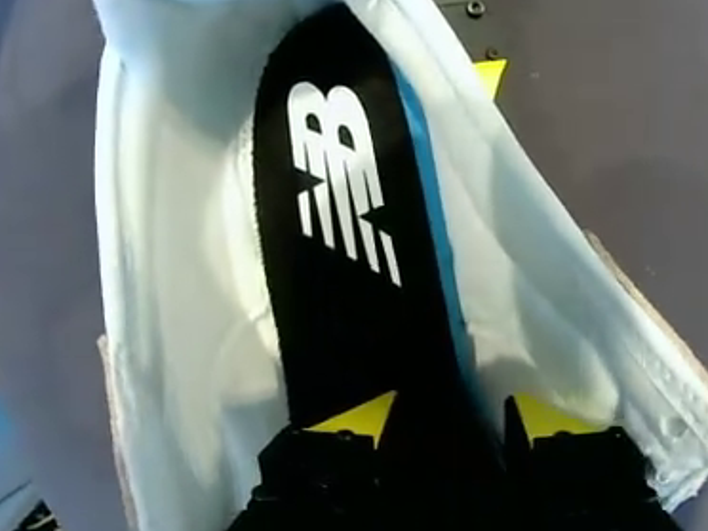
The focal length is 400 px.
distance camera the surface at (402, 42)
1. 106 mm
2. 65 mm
2
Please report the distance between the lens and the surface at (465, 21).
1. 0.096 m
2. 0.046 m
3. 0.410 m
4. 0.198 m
1
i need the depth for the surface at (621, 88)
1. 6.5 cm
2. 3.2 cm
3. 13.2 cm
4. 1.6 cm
3
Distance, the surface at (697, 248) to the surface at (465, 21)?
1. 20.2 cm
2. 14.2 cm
2
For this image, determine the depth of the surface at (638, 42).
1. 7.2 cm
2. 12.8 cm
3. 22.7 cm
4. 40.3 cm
2
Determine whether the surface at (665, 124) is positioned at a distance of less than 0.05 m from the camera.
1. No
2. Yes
1
